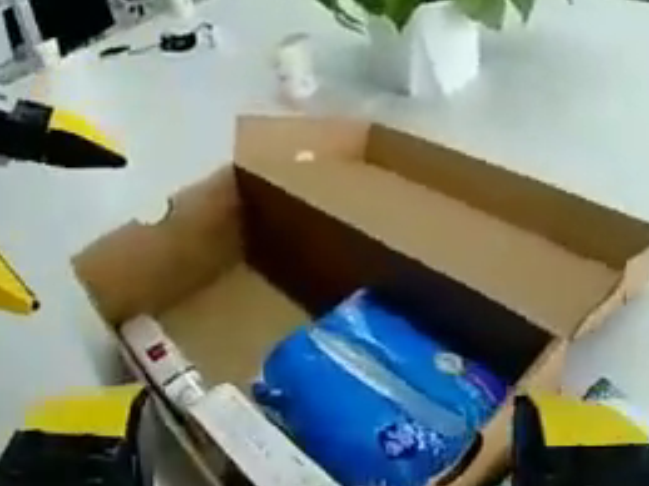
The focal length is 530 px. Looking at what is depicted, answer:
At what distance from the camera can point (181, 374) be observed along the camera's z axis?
33.3 cm

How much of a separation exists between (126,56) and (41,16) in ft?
4.612

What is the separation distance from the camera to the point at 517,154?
1.659 ft

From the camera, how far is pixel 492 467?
216mm

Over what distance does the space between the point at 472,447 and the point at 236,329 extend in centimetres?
23.0

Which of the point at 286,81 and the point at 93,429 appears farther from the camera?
the point at 286,81

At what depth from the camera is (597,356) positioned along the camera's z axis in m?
0.305

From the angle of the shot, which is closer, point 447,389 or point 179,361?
point 447,389

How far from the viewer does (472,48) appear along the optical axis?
2.074ft

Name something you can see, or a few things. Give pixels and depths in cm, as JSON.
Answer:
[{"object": "blue soft pack", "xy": [377, 412], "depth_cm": 24.8}]

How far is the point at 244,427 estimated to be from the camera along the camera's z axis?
0.252 meters

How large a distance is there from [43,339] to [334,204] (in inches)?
11.25

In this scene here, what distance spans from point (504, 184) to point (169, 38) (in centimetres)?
96.7

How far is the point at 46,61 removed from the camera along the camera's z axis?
1.273 meters

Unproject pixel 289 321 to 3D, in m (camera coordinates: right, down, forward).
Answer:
(-0.026, 0.059, 0.391)

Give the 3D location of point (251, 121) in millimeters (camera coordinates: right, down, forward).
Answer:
(-60, -98, 422)

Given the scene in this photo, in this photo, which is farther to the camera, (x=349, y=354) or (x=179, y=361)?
(x=179, y=361)

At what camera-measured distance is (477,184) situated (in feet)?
1.384
